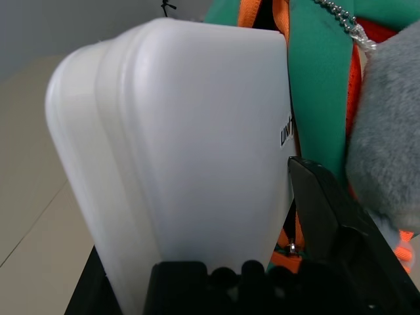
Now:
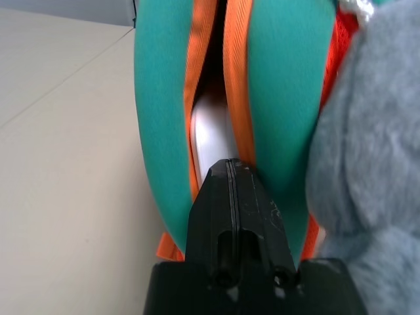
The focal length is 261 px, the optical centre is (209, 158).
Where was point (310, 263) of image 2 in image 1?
on the gripper
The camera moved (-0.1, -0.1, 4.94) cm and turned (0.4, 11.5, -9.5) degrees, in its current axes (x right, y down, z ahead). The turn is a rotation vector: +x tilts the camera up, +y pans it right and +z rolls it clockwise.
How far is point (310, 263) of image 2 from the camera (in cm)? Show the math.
In image 1: it moves with the camera, so can't triangulate
Depth ≈ 6.5 cm
